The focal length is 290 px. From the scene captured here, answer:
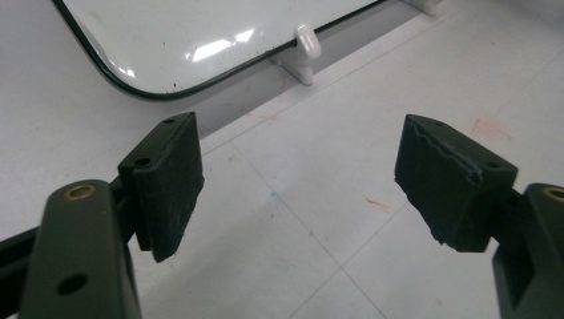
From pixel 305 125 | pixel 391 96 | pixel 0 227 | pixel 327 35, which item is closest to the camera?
pixel 0 227

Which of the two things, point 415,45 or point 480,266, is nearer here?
point 480,266

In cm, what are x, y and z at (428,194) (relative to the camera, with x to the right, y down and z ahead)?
(4.6, 1.1, 9.1)

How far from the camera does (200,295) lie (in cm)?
12.4

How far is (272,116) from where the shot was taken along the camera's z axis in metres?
0.18

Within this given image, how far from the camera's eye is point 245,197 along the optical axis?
152 mm

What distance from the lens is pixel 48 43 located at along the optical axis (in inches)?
7.90

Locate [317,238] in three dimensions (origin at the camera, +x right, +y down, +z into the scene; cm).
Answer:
(1.8, 4.0, 14.5)

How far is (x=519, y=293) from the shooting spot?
6.4 cm

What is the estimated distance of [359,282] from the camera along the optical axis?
0.14m

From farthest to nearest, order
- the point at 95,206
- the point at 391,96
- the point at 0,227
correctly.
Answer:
the point at 391,96 > the point at 0,227 > the point at 95,206

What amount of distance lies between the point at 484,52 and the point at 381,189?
19.0 cm

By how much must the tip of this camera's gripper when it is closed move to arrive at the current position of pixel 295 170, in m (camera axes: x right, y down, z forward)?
(0.003, 0.011, 0.058)

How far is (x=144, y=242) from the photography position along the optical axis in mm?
80

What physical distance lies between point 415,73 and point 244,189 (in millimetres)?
167

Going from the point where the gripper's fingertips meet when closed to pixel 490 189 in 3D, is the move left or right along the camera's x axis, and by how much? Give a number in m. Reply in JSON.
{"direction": "right", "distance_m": 0.049}

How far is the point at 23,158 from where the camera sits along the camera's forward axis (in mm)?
151

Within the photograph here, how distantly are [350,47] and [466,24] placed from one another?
0.14 metres

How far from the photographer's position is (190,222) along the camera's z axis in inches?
5.58

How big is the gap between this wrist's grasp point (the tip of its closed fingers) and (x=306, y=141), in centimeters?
7.1

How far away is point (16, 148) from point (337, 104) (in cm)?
18.8

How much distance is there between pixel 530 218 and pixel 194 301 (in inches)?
4.72

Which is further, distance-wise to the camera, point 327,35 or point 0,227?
point 327,35

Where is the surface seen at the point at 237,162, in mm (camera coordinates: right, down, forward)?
(-25, 2, 164)

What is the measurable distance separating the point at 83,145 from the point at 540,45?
38.4 cm

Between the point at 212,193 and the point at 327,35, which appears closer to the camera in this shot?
the point at 212,193

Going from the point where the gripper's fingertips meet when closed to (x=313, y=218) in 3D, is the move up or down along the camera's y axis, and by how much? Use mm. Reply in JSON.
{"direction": "down", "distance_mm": 35}
